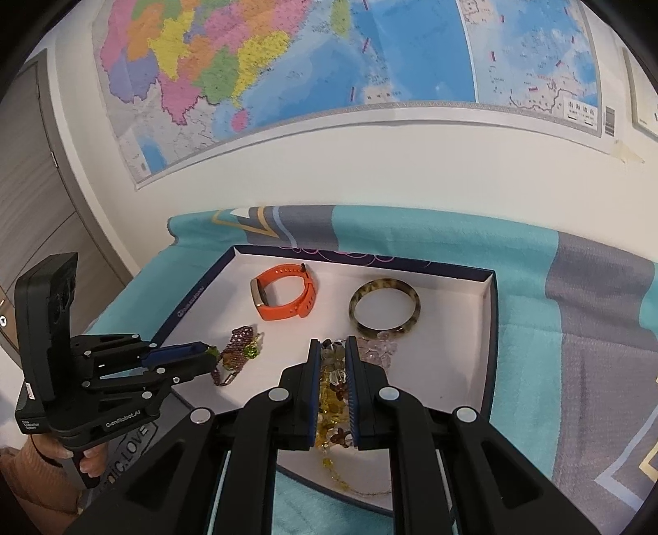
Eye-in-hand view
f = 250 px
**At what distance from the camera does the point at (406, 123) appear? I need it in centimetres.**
19.4 cm

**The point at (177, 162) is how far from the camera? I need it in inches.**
14.7 in

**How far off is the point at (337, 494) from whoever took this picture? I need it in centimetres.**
10.0 cm

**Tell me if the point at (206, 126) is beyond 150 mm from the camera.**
yes

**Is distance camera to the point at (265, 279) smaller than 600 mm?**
yes

